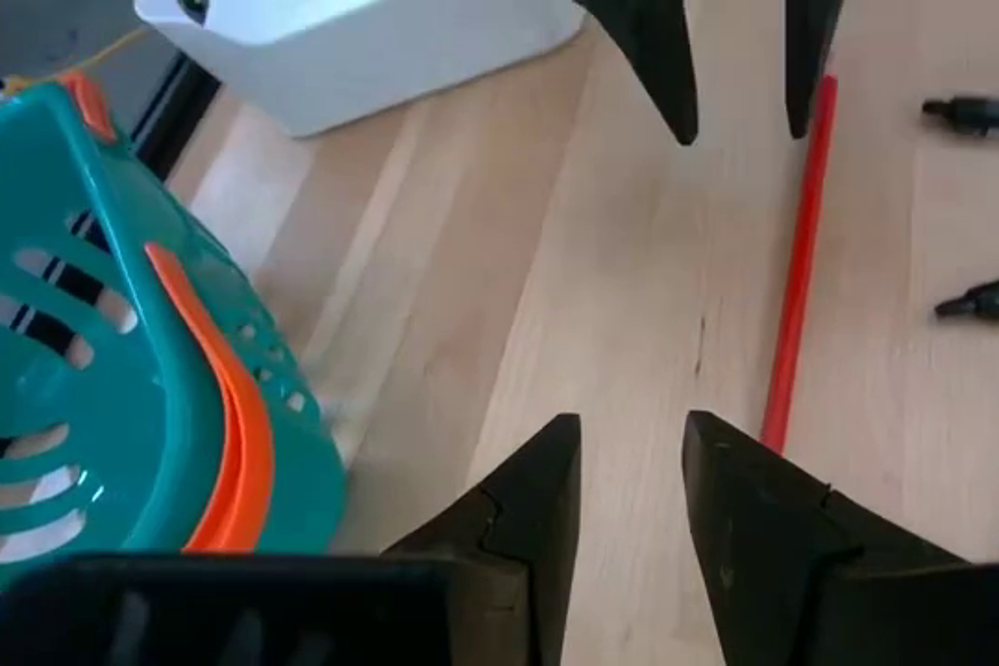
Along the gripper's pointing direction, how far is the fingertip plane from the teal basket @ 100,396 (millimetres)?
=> 154 mm
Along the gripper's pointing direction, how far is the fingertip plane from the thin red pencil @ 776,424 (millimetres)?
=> 76 mm
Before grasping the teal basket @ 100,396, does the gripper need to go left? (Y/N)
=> Y
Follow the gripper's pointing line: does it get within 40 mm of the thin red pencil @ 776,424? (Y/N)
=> N
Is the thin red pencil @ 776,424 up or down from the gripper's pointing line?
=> down
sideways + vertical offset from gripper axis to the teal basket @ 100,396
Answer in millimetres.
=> 233 mm left / 64 mm down
